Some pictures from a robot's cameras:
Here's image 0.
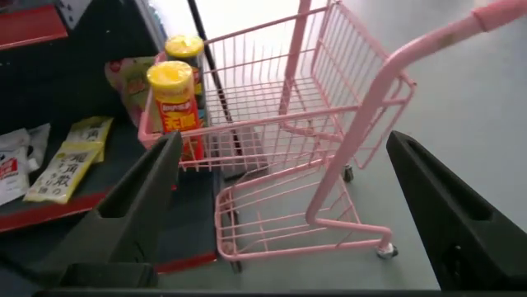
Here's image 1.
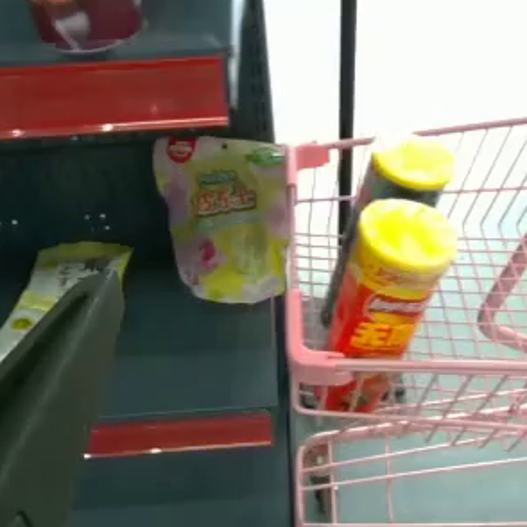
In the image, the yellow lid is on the right.
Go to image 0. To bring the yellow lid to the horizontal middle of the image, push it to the right.
